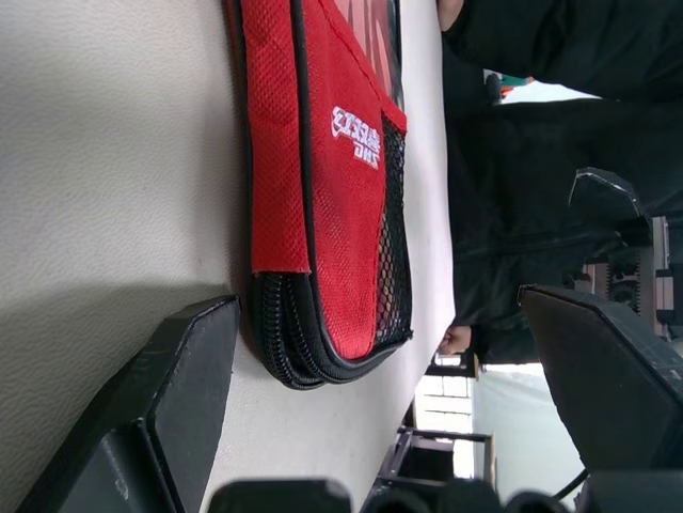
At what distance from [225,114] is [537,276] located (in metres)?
0.758

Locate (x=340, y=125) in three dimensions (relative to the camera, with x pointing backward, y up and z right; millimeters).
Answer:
(-132, 43, 2)

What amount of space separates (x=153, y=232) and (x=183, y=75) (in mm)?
38

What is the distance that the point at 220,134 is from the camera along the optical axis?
0.108m

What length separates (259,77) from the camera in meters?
0.105

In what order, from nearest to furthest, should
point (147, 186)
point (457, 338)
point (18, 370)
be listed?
point (18, 370) → point (147, 186) → point (457, 338)

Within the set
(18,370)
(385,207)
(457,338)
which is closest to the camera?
(18,370)

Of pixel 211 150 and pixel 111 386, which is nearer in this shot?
pixel 111 386

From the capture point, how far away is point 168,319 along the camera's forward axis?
0.086 meters

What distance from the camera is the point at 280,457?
0.134 metres

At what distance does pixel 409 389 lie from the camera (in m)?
0.341

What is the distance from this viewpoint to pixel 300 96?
10.8cm

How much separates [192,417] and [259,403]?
5.4 centimetres

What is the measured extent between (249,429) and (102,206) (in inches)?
2.83

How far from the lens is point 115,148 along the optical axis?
80 mm

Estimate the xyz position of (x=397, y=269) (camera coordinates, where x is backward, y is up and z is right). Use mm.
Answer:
(-192, -3, 28)

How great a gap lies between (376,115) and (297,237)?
8.6 centimetres

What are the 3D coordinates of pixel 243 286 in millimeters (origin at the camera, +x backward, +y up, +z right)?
(-115, -7, -25)

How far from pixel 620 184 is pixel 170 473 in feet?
0.790

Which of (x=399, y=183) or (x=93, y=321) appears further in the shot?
(x=399, y=183)

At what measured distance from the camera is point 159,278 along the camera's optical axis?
3.55 inches

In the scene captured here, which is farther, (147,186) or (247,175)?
(247,175)

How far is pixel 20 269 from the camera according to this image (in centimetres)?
6.4
